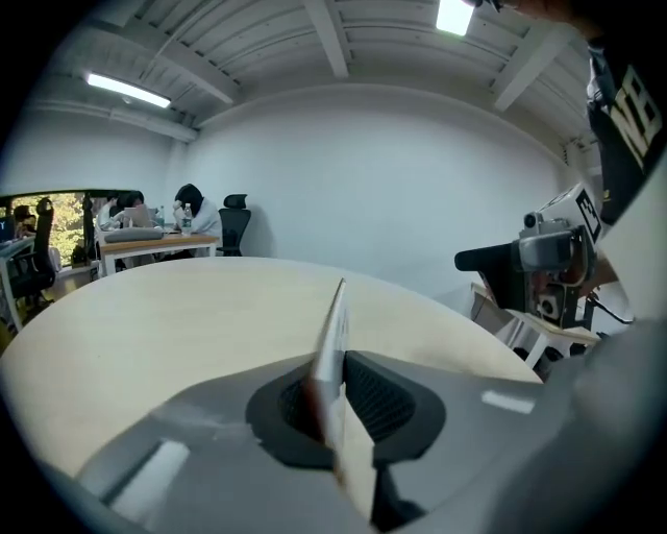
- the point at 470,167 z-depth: 1.05 m
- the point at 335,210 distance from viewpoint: 1.45 m
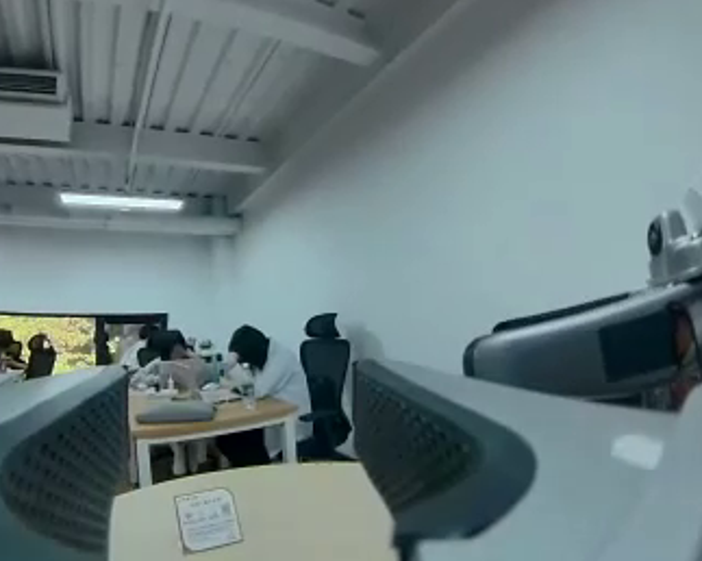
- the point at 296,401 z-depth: 1.92 m
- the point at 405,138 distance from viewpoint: 1.86 m
